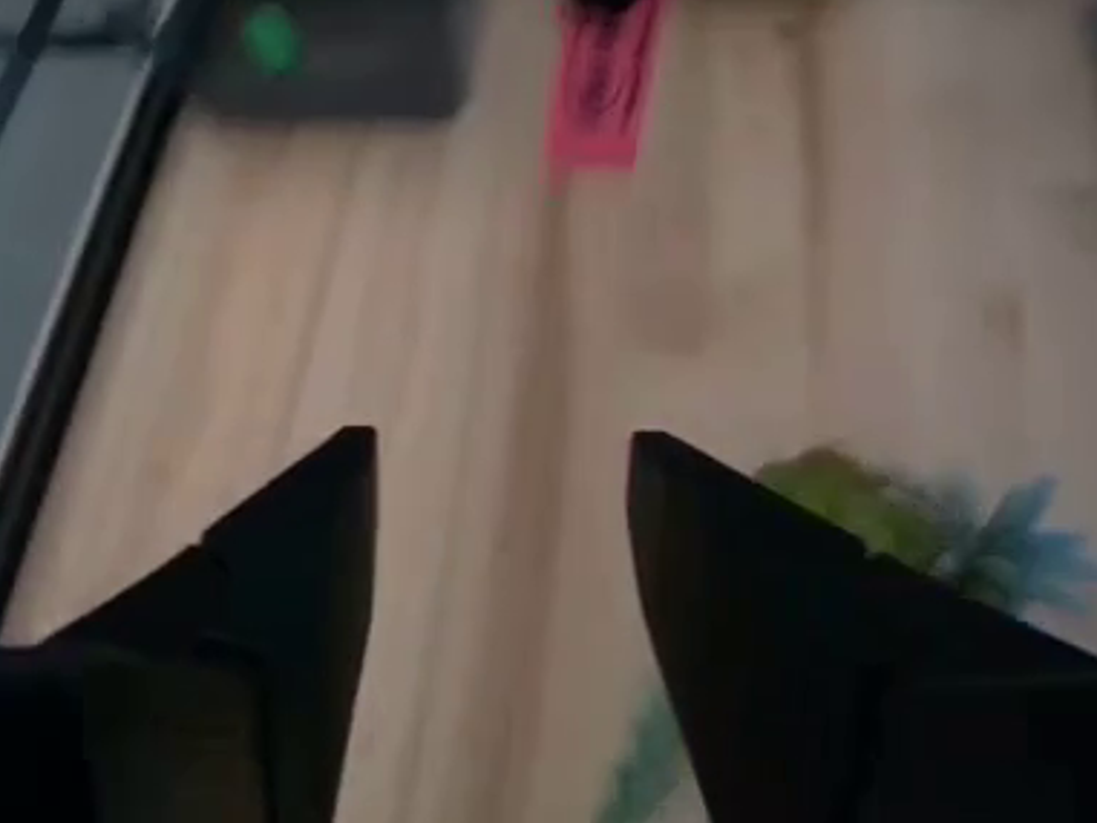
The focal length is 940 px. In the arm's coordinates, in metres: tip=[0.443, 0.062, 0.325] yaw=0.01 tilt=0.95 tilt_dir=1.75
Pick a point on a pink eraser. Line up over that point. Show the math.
Pink eraser: pixel (611, 41)
Spot straight below the gripper: (646, 796)
Error right in the picture ≈ 0.020 m, after correcting for the viewing angle (in raw pixels, the point is left of the landing spot)
Error up in the picture ≈ 0.112 m
Picture right, in the arm's axes = (cos(yaw), sin(yaw)) = (cos(0.01), sin(0.01)) = (1.000, 0.010)
Picture up, in the arm's axes = (-sin(yaw), cos(yaw)) = (-0.010, 1.000)
Move = error right × picture right + error up × picture up = 0.020 × (1.000, 0.010) + 0.112 × (-0.010, 1.000) = (0.019, 0.112) m
Target = tip + move = (0.443, 0.062) + (0.019, 0.112) = (0.462, 0.174) m
Distance to move = √(0.019² + 0.112²) = 0.114 m
Lined up before moving (within 0.02 m)? 0.114 ≥ 0.02, so no
